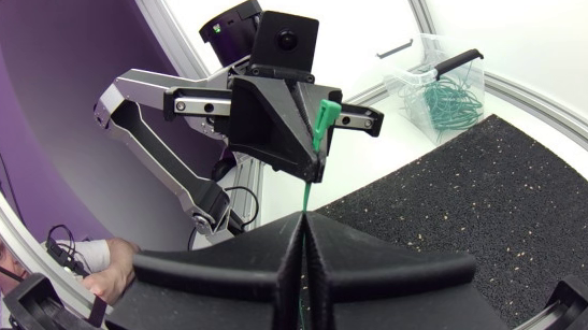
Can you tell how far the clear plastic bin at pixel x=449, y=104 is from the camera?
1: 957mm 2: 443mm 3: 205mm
2: 443mm
